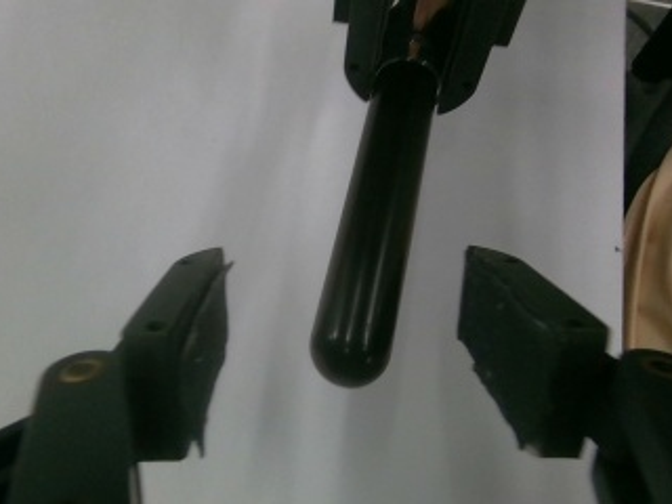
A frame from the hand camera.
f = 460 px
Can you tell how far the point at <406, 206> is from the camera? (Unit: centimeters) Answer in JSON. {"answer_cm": 10.4}
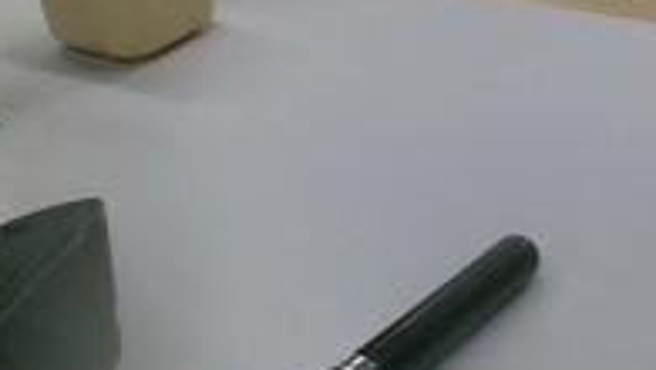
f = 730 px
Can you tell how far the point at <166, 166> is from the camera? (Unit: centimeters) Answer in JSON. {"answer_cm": 33.6}
